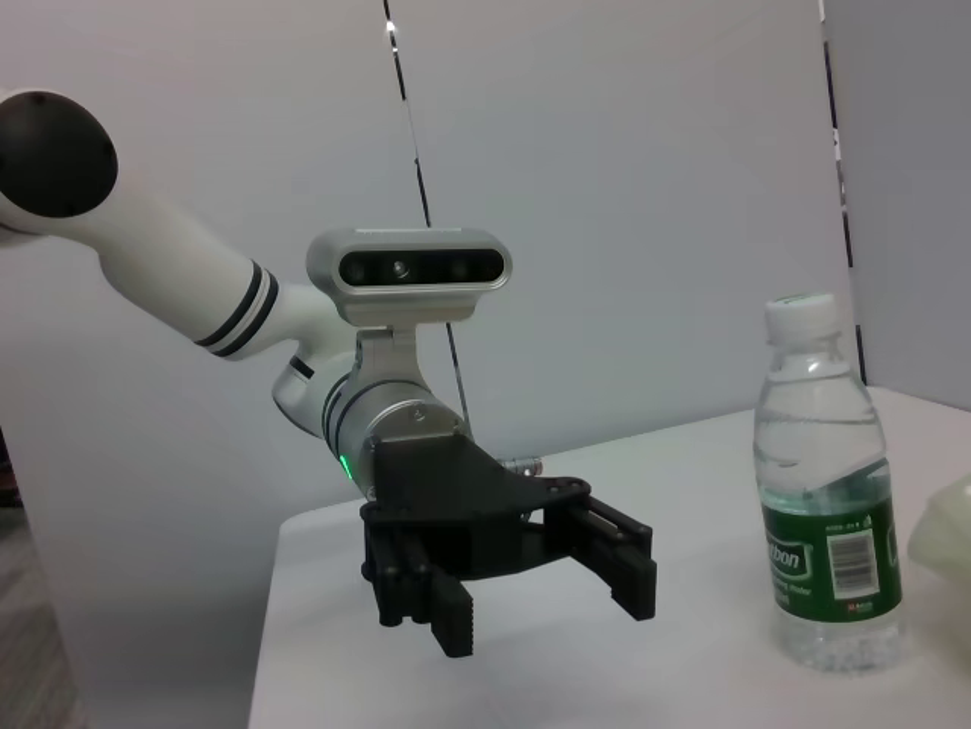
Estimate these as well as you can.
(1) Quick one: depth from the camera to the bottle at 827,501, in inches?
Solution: 16.5
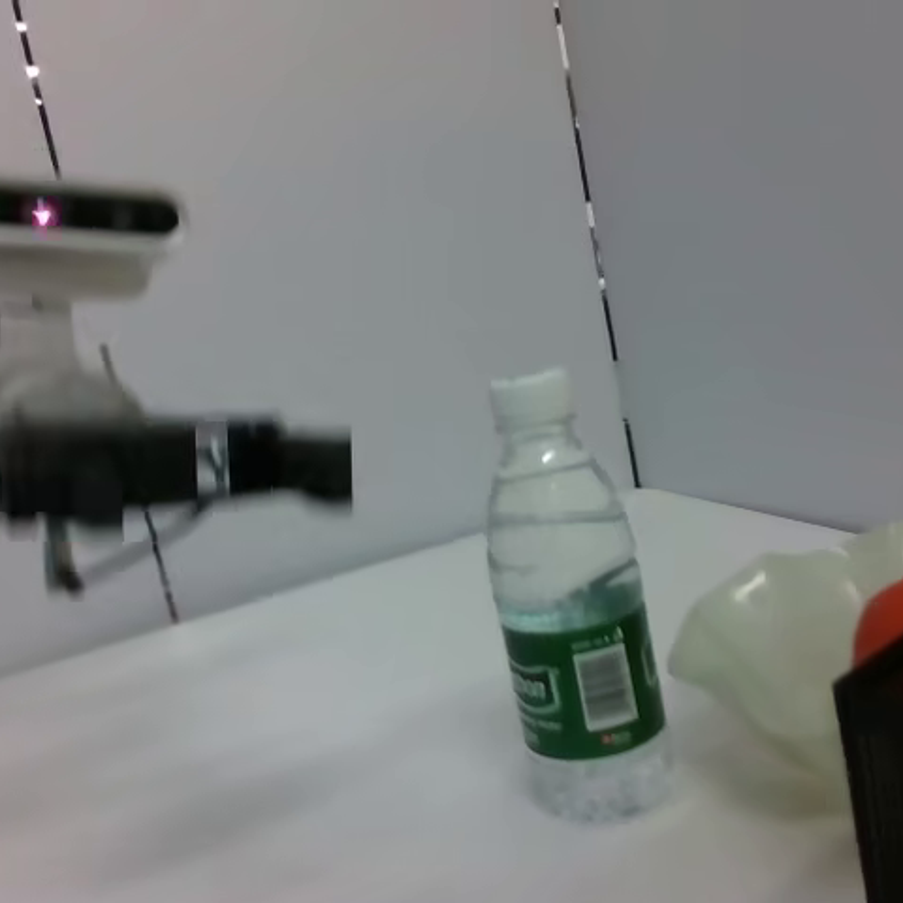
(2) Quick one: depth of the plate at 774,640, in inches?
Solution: 20.5
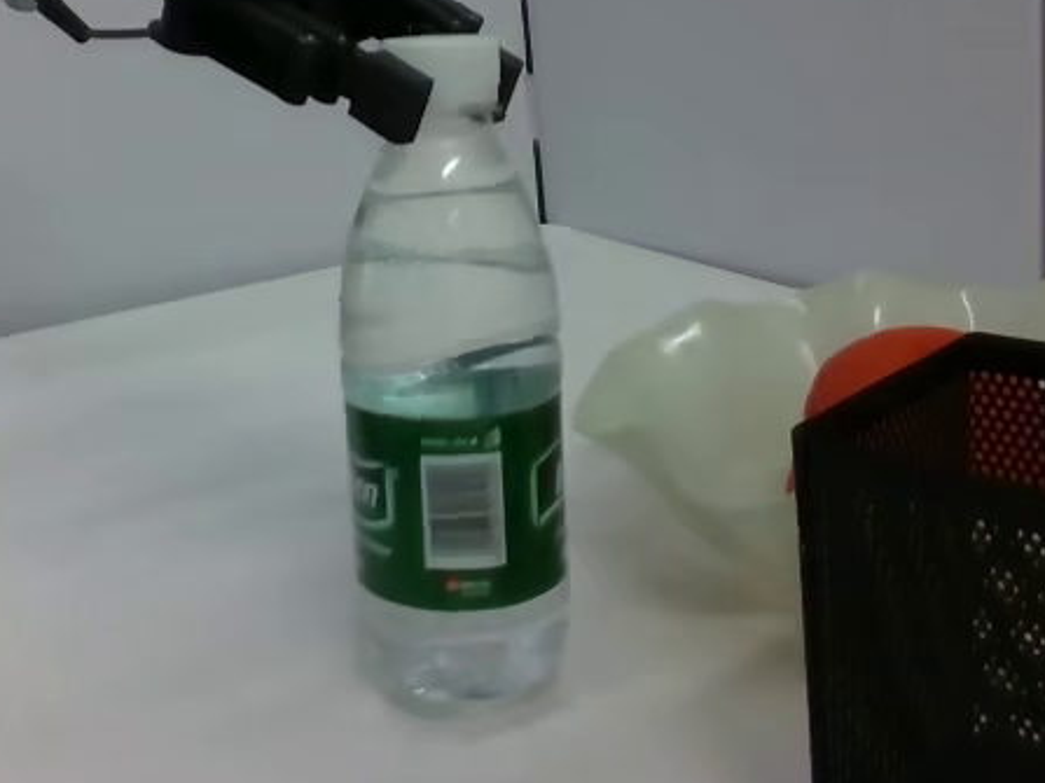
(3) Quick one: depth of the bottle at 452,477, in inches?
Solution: 14.7
